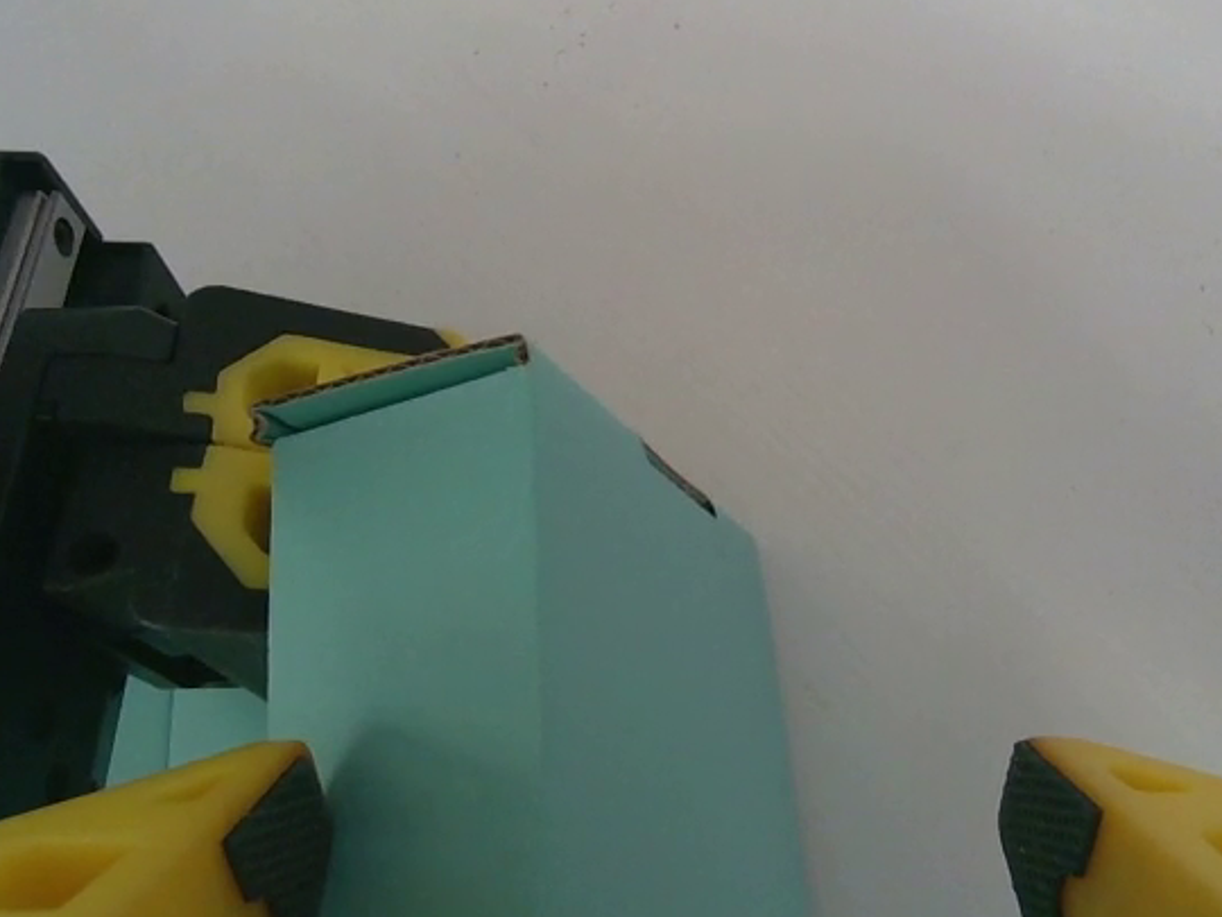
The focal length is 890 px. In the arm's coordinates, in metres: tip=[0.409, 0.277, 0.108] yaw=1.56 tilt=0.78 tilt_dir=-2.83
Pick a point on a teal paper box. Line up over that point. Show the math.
Teal paper box: pixel (526, 655)
Spot straight below the gripper: (805, 747)
Error right in the picture: about -0.013 m
Error up in the picture: about 0.014 m
Picture right, in the arm's axes = (cos(yaw), sin(yaw)) = (cos(1.56), sin(1.56)) = (0.011, 1.000)
Picture up, in the arm's axes = (-sin(yaw), cos(yaw)) = (-1.000, 0.011)
Move = error right * picture right + error up * picture up = -0.013 * (0.011, 1.000) + 0.014 * (-1.000, 0.011) = (-0.014, -0.013) m
Goal = tip + move = (0.409, 0.277) + (-0.014, -0.013) = (0.395, 0.264) m
Distance to move = sqrt((-0.014)^2 + (-0.013)^2) = 0.019 m
Lined up already (within 0.02 m)? 0.019 < 0.02, so yes
